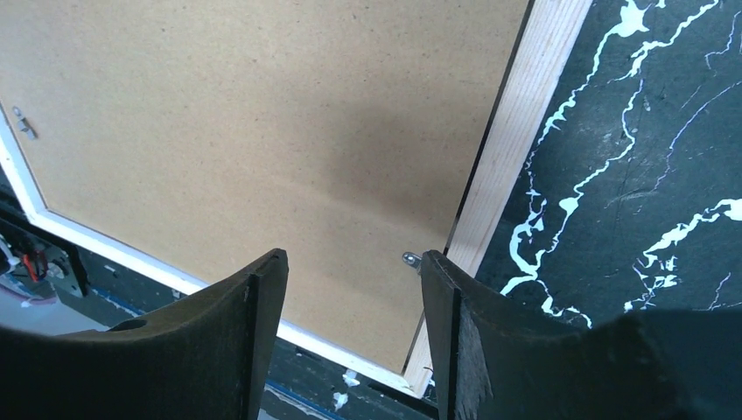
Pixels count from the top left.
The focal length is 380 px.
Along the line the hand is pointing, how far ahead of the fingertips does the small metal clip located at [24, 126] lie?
12.8 cm
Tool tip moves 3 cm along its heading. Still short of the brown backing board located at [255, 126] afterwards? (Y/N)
Y
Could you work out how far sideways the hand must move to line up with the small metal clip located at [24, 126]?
Left: 22.4 cm
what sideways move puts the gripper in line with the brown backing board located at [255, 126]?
Left: 4.7 cm
